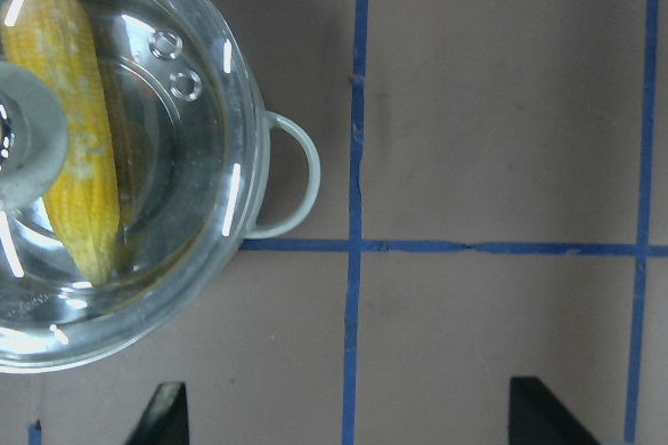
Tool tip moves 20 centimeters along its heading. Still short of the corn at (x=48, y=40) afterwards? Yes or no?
no
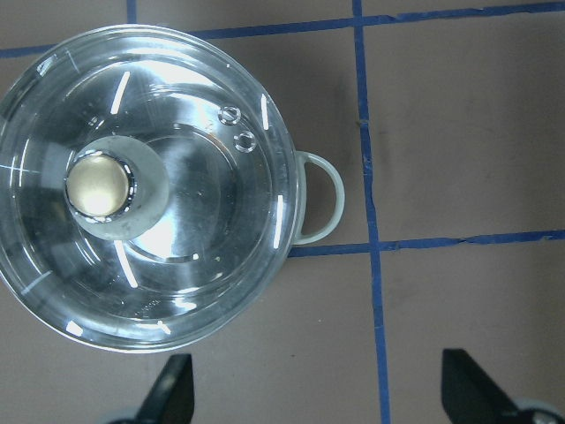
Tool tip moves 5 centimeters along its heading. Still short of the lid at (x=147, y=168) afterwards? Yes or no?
yes
